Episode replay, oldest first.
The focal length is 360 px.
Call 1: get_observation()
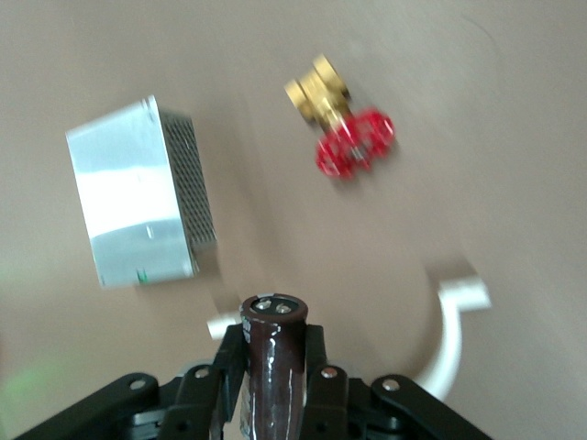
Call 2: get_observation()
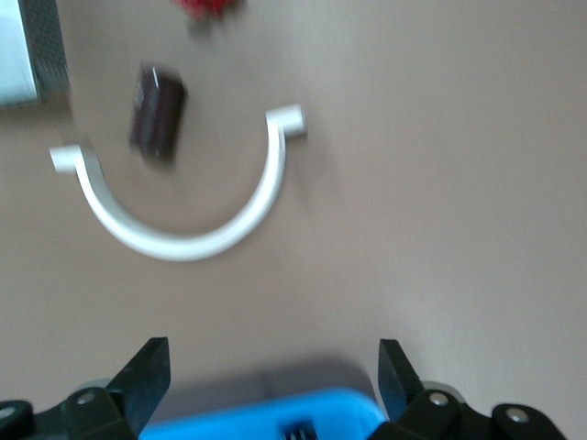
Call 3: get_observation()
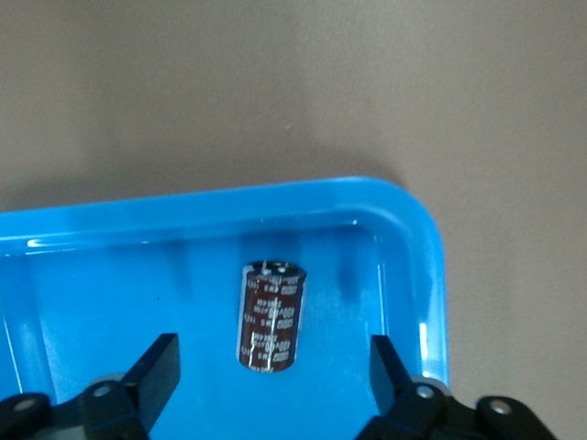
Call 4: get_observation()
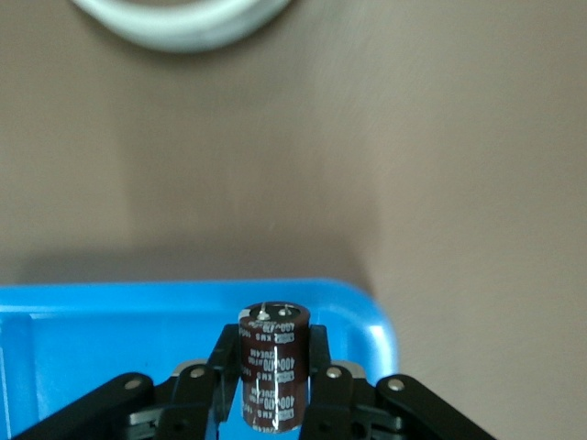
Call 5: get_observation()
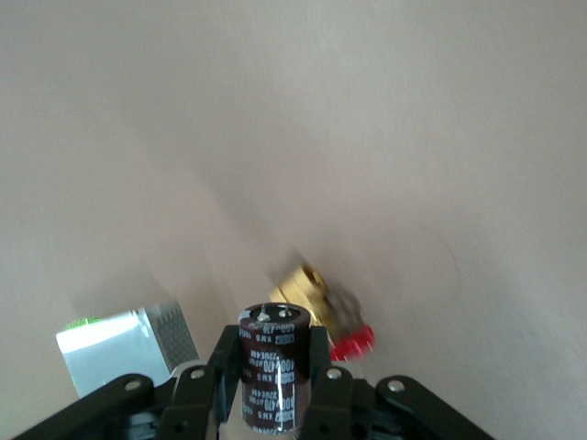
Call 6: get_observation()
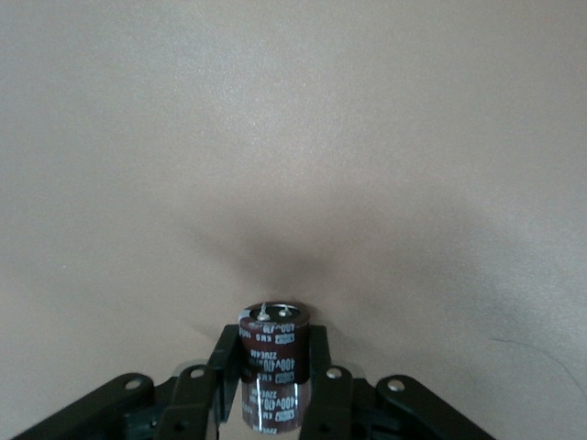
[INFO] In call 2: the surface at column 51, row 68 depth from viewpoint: 10.8 inches
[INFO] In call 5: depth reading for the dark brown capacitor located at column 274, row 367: 5.4 inches
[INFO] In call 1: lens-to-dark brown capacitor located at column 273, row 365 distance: 5.9 inches
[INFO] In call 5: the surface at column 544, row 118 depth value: 8.6 inches
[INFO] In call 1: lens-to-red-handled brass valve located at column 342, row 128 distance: 8.0 inches
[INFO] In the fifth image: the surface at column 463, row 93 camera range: 8.9 inches
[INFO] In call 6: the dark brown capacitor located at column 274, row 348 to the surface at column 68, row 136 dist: 5.5 inches
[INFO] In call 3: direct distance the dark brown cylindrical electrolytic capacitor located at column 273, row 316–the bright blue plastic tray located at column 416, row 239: 2.8 inches
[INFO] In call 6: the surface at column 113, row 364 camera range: 7.1 inches
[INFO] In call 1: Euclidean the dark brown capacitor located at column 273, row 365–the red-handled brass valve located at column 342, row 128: 5.2 inches
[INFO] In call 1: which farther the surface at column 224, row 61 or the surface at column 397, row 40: the surface at column 224, row 61
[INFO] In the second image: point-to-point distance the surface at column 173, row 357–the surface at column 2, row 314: 6.5 inches
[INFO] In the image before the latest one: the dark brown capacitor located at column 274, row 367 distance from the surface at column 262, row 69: 8.1 inches
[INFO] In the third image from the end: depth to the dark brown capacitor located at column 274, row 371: 5.4 inches
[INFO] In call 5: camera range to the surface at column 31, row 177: 12.6 inches
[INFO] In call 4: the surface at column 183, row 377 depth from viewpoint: 4.6 inches
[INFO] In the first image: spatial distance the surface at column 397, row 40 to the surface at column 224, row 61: 5.1 inches
